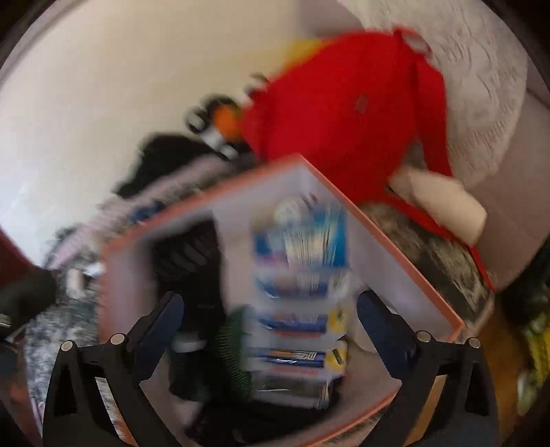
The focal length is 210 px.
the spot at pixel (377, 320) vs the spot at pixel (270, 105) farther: spot at pixel (270, 105)
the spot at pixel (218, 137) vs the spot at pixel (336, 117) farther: spot at pixel (218, 137)
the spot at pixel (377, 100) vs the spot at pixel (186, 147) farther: spot at pixel (186, 147)
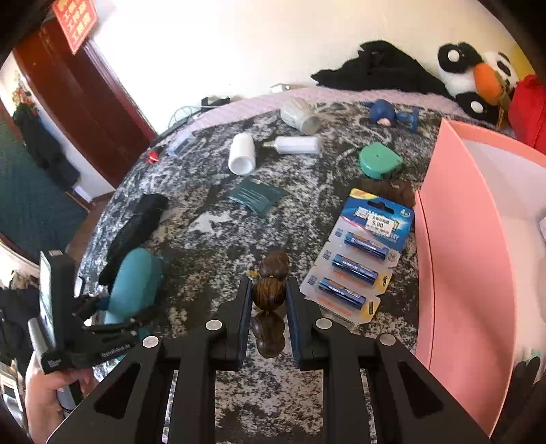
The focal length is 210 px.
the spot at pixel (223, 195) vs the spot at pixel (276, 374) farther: spot at pixel (223, 195)
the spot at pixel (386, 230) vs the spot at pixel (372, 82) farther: spot at pixel (372, 82)
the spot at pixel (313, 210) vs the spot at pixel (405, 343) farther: spot at pixel (313, 210)
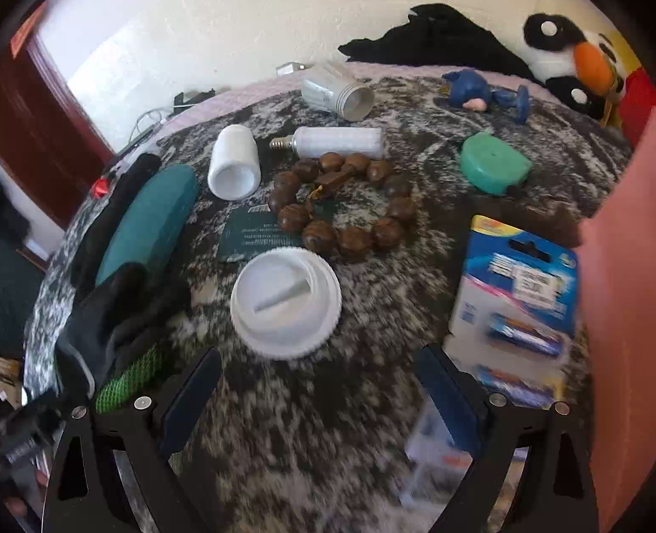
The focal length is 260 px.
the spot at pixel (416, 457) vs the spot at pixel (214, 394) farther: spot at pixel (214, 394)
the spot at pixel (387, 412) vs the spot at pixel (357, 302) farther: spot at pixel (357, 302)
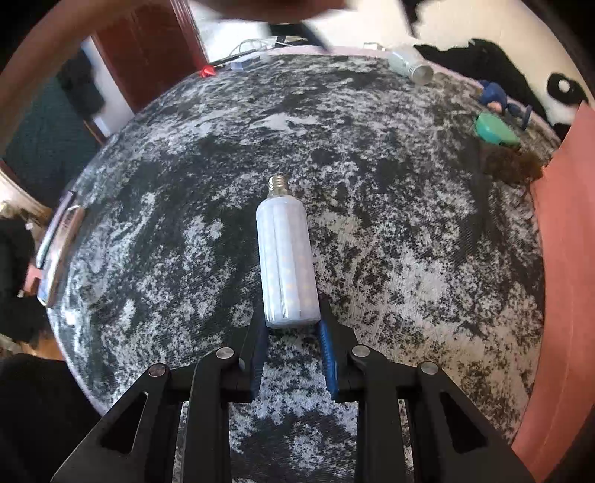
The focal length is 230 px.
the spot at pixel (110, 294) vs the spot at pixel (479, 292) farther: spot at pixel (110, 294)
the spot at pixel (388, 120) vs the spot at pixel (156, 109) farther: spot at pixel (156, 109)
